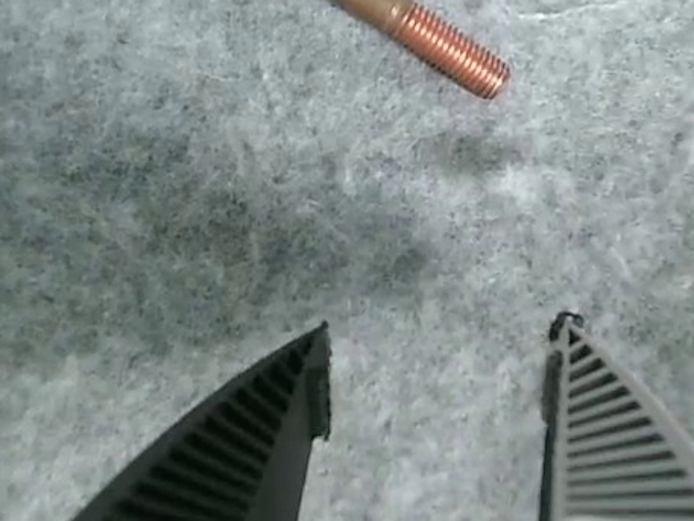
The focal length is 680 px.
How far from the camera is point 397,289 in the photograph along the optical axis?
0.503 feet

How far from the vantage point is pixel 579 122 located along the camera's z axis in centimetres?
16.1

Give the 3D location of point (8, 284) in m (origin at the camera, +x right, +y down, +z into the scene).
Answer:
(-0.070, 0.005, 0.145)

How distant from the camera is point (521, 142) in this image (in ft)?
0.52

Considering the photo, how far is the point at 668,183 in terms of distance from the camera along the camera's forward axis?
0.16 metres

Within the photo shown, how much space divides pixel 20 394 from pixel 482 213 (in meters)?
0.11

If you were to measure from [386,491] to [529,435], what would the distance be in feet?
0.11

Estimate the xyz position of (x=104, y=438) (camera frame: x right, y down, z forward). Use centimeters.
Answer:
(-5.0, 3.7, 14.5)

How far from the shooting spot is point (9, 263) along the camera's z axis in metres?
0.14

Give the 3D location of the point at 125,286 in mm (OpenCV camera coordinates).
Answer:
(-47, 5, 147)

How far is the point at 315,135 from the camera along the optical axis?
6.06 inches

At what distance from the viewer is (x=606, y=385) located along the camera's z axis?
10.2 centimetres

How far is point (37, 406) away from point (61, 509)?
0.02 metres

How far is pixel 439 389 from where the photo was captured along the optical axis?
0.15 meters

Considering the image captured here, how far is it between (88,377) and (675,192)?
0.14m

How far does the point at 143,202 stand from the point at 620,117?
112mm

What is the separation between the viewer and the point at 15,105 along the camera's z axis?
0.15 metres
